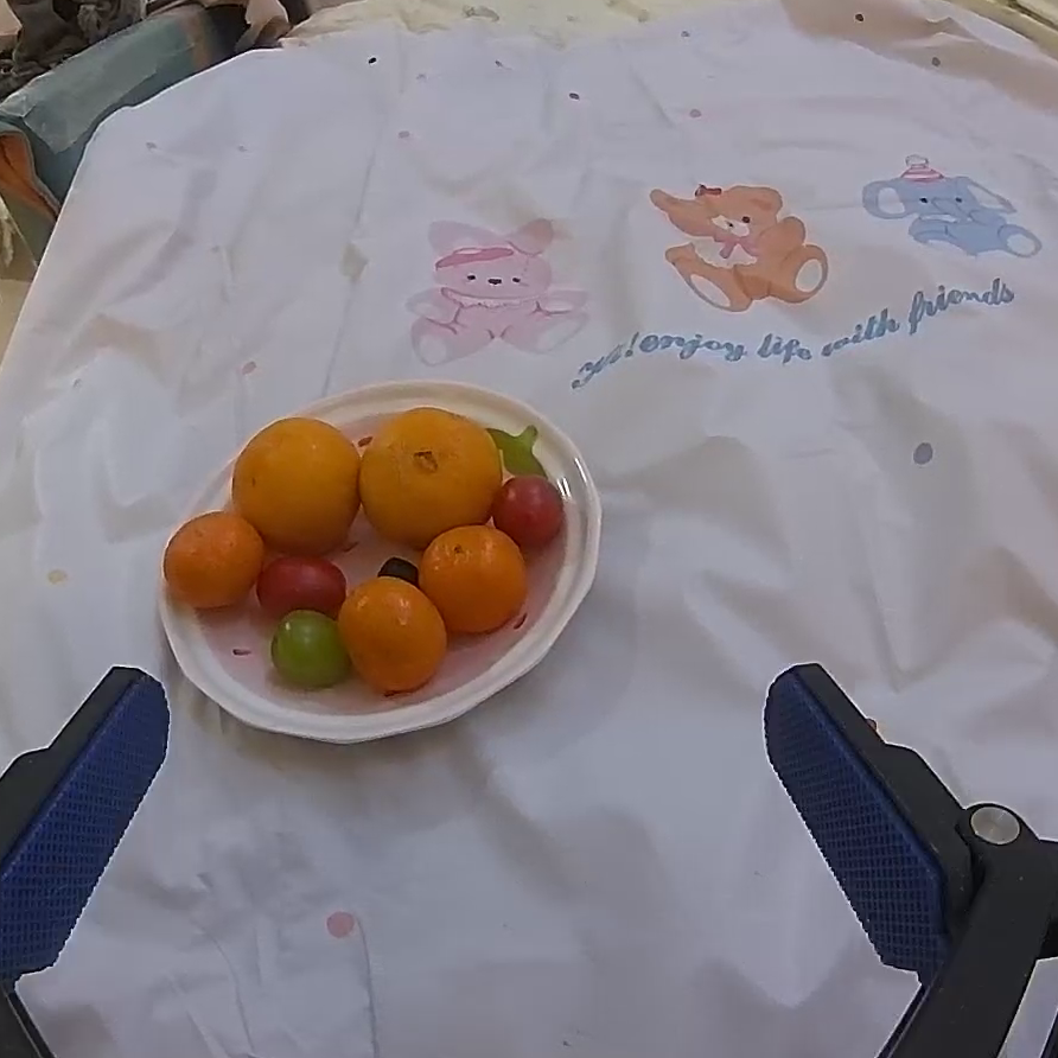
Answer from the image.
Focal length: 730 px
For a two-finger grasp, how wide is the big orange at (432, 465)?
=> 6.2cm.
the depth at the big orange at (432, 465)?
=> 30.4cm.
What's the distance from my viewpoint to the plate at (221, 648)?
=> 29.8cm.
